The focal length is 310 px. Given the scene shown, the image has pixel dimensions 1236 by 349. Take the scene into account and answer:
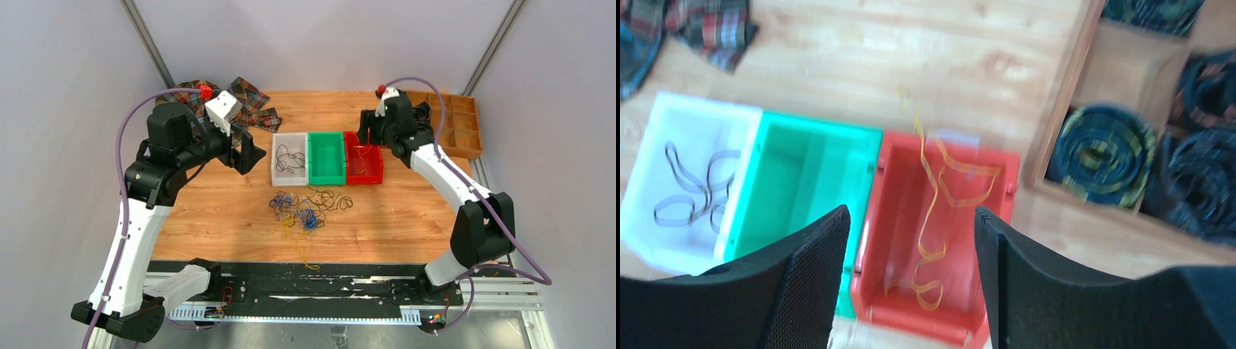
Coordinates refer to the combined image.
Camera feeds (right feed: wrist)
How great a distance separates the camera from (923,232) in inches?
13.02

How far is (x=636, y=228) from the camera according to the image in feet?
1.006

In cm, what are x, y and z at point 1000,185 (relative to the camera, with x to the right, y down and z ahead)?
(6.5, 1.1, 27.0)

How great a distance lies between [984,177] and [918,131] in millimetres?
89

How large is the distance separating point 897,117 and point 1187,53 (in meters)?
0.282

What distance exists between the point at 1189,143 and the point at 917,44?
0.929 feet

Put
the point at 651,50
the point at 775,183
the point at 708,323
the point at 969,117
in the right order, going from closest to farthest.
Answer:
the point at 708,323 → the point at 775,183 → the point at 969,117 → the point at 651,50

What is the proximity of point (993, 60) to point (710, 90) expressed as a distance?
35.4 cm

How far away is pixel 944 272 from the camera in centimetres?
32.2

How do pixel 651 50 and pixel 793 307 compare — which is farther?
pixel 651 50

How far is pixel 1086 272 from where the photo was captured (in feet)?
0.239

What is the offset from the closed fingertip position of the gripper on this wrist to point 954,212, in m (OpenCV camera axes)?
(0.036, 0.022, 0.181)

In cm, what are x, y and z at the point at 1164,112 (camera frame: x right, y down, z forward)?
(21.3, -5.3, 27.5)

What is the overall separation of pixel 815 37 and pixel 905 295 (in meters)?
0.320

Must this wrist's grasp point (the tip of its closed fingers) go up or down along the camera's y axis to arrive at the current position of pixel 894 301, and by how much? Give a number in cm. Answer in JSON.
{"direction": "down", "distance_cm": 10.4}

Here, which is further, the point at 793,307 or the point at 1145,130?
the point at 1145,130

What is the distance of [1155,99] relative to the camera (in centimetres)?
30.0

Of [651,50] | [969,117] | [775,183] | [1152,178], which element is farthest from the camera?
[651,50]

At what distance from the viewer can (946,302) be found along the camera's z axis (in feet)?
1.034

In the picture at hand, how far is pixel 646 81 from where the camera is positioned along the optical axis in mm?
409

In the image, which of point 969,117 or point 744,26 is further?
point 744,26

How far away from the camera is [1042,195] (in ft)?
1.055

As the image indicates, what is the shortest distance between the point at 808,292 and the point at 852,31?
355 mm

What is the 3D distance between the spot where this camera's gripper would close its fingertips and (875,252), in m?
0.141

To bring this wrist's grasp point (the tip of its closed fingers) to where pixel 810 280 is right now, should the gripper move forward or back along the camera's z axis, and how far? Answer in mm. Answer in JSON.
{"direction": "back", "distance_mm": 51}

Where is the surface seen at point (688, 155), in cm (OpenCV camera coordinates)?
(-26.6, -1.9, 34.8)

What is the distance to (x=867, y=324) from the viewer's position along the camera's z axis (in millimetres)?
327
